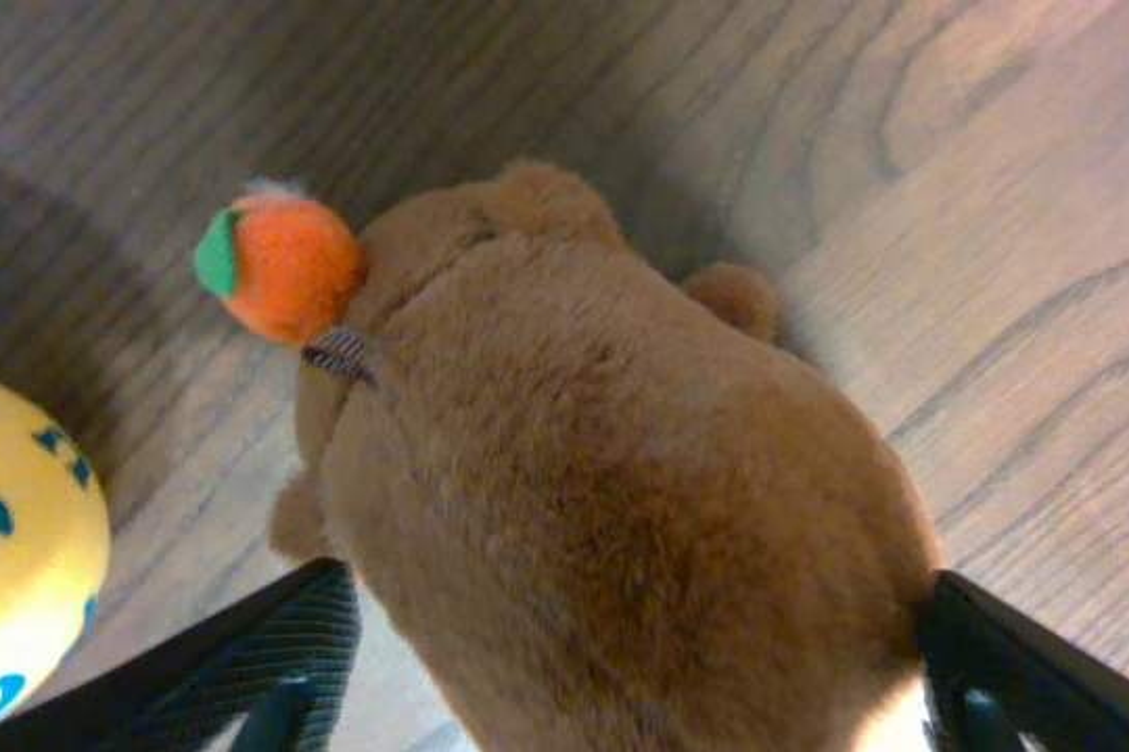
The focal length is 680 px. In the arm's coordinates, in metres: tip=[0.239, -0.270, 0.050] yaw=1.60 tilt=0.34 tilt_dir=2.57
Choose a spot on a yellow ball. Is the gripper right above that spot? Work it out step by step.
Yellow ball: pixel (36, 512)
Where the gripper would land: (625, 622)
Offset right in the image ≈ -0.088 m
Offset up in the image ≈ 0.011 m
Image right, in the arm's axes = (cos(yaw), sin(yaw)) = (cos(1.60), sin(1.60)) = (-0.029, 1.000)
Image up, in the arm's axes = (-sin(yaw), cos(yaw)) = (-1.000, -0.029)
Move = offset right × image right + offset up × image up = -0.088 × (-0.029, 1.000) + 0.011 × (-1.000, -0.029) = (-0.008, -0.088) m
Goal = tip + move = (0.239, -0.270) + (-0.008, -0.088) = (0.231, -0.358) m
Distance to move = √((-0.008)² + (-0.088)²) = 0.088 m
Lined up (within 0.02 m)? 0.088 ≥ 0.02, so no
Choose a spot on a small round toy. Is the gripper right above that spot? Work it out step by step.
Small round toy: pixel (279, 251)
Where the gripper would land: (625, 622)
Offset right in the image ≈ -0.046 m
Offset up in the image ≈ 0.051 m
Image right, in the arm's axes = (cos(yaw), sin(yaw)) = (cos(1.60), sin(1.60)) = (-0.029, 1.000)
Image up, in the arm's axes = (-sin(yaw), cos(yaw)) = (-1.000, -0.029)
Move = offset right × image right + offset up × image up = -0.046 × (-0.029, 1.000) + 0.051 × (-1.000, -0.029) = (-0.050, -0.047) m
Goal = tip + move = (0.239, -0.270) + (-0.050, -0.047) = (0.189, -0.317) m
Distance to move = √((-0.050)² + (-0.047)²) = 0.069 m
Lined up (within 0.02 m)? 0.069 ≥ 0.02, so no
